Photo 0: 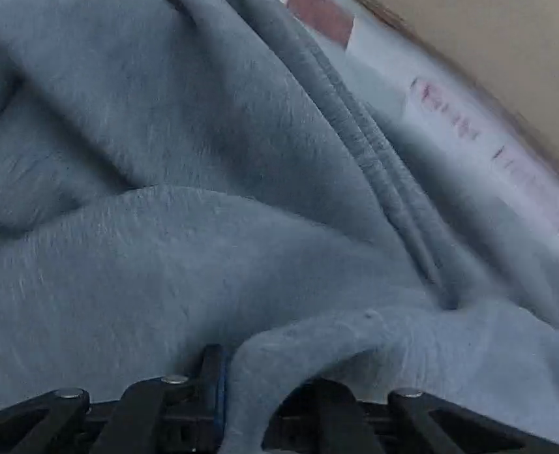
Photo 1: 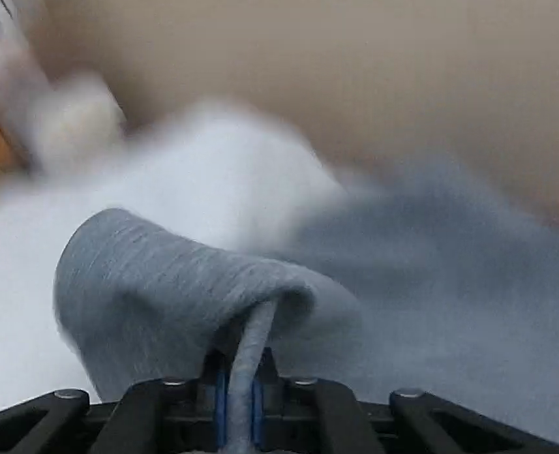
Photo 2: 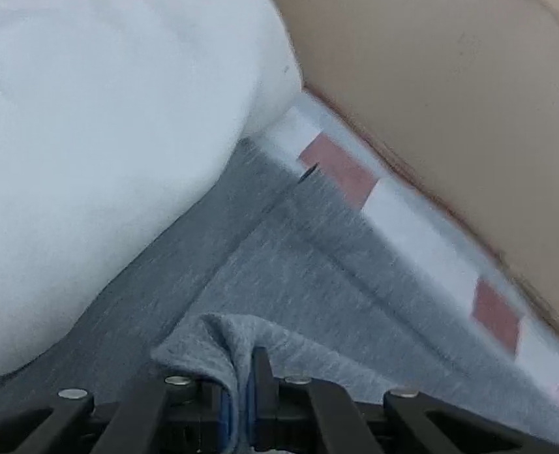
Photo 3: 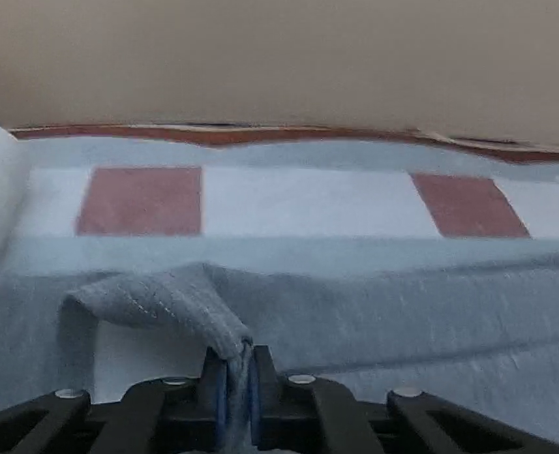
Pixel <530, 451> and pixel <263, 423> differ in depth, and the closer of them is pixel <530, 451>.
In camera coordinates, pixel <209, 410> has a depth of 10.1 cm.
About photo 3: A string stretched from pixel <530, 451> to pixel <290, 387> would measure 5.6 cm.
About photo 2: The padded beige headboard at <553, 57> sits 34.1 cm from the camera.
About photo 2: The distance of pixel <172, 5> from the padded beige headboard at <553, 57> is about 30.4 cm.
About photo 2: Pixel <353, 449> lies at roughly 7.6 cm from the camera.
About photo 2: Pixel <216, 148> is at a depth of 28.0 cm.
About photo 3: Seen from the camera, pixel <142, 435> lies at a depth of 7.9 cm.
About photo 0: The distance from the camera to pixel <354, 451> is 7.4 cm.
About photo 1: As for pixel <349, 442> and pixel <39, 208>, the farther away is pixel <39, 208>.
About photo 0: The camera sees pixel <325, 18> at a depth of 45.2 cm.
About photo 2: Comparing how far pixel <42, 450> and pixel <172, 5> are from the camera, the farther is pixel <172, 5>.
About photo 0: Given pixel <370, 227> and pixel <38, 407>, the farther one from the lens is pixel <370, 227>.
